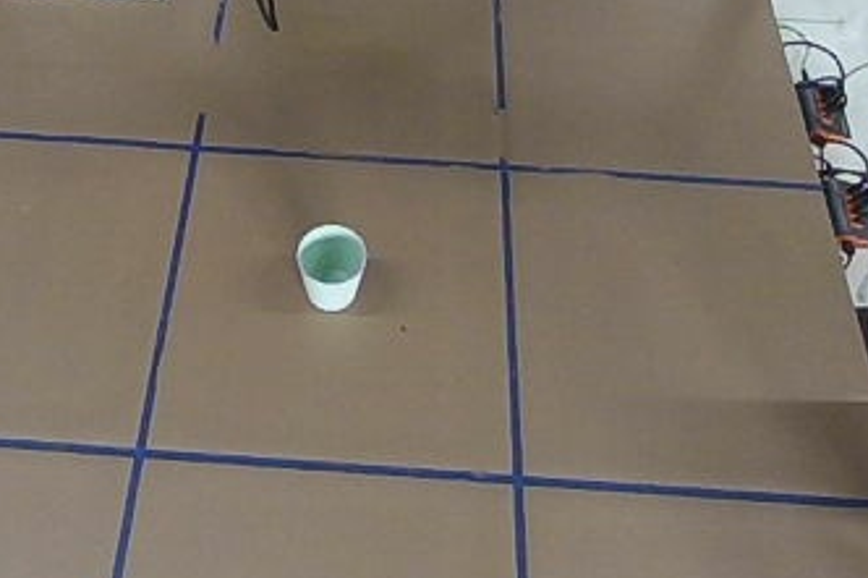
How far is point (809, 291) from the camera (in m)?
1.131
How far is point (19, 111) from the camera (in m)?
1.292
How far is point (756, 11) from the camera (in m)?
1.399
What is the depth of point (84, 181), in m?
1.222
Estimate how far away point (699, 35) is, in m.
1.372
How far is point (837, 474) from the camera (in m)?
1.007
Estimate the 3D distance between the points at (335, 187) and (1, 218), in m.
0.416
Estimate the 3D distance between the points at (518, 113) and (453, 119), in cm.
8.8
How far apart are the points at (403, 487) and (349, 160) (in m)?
0.423
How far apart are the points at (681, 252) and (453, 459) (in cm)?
38.8
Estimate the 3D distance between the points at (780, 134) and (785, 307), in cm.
26.1
